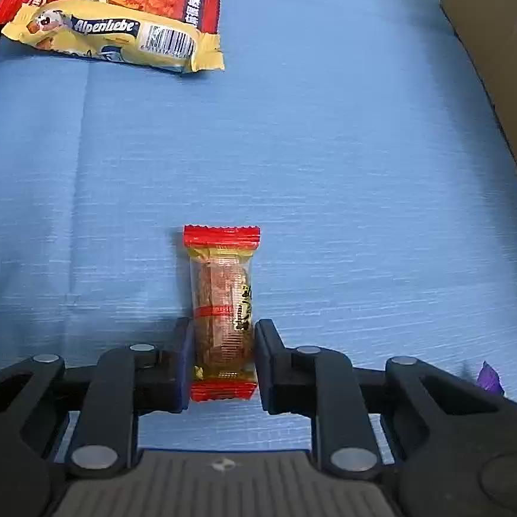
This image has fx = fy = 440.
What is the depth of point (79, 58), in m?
0.228
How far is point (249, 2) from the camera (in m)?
0.278
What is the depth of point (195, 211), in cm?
20.1
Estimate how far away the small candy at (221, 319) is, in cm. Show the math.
True span ~ 6.5 cm
Endpoints: (221, 227), (221, 399)
Apparent span = 399 - 227 = 172 px
Depth = focal length * true span / apparent span = 440 * 6.5 / 172 = 16.6 cm
